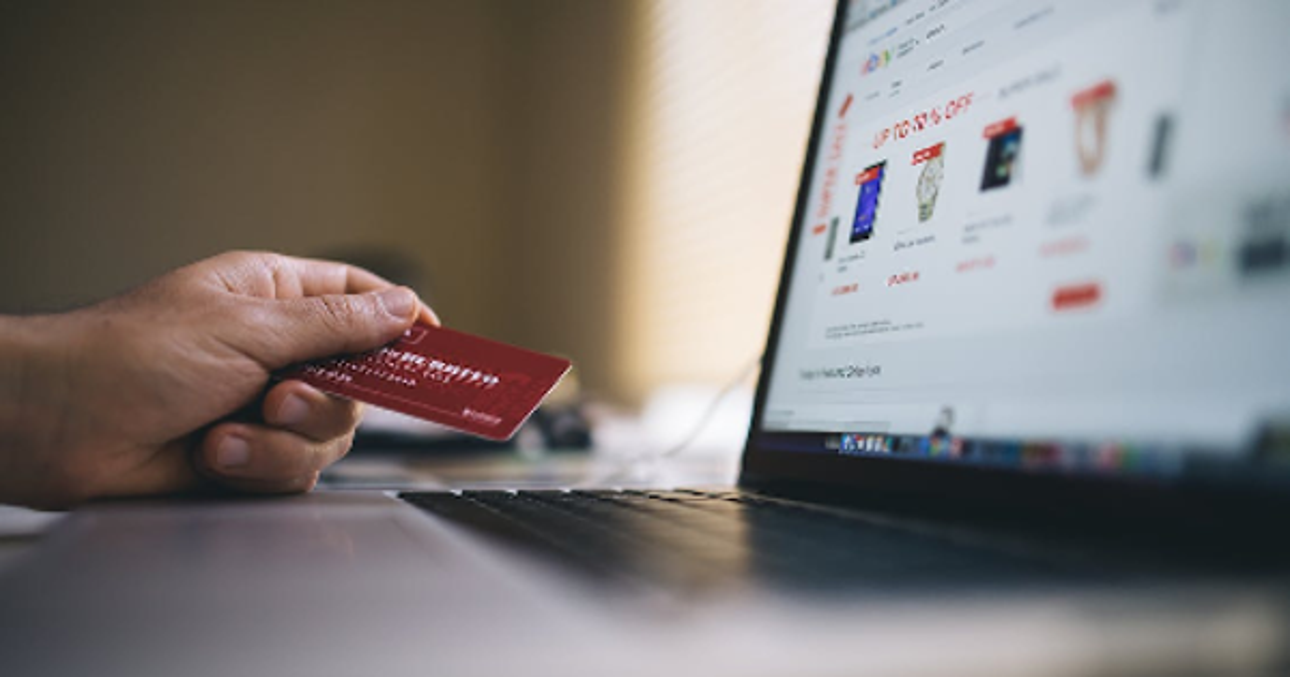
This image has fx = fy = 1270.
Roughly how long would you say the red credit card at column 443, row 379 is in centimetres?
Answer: roughly 9.8 centimetres
